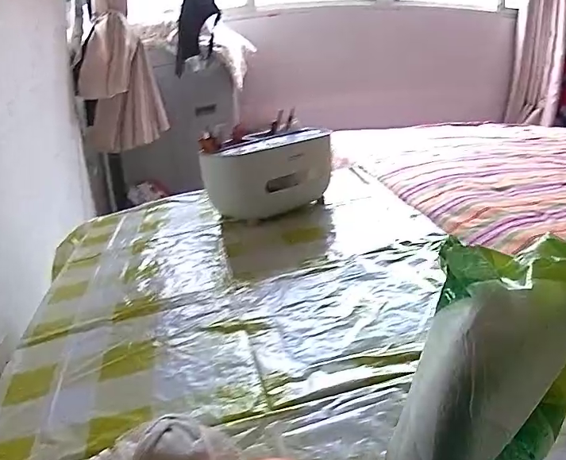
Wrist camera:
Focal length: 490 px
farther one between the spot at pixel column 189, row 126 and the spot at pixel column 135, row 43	the spot at pixel column 189, row 126
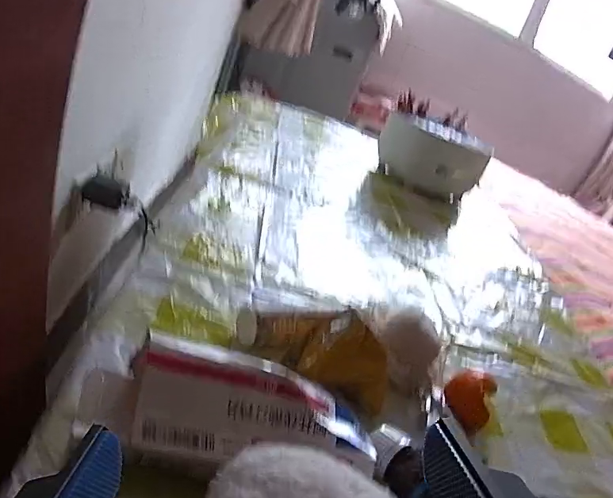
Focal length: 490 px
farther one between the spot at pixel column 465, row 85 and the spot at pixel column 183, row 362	the spot at pixel column 465, row 85
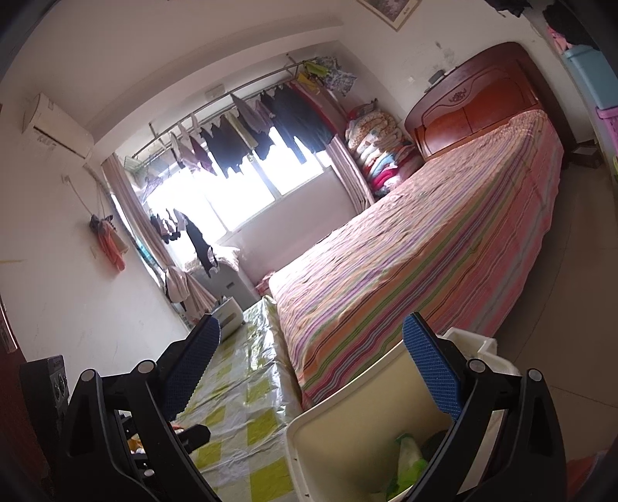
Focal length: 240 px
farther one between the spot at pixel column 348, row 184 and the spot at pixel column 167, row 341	the spot at pixel column 348, row 184
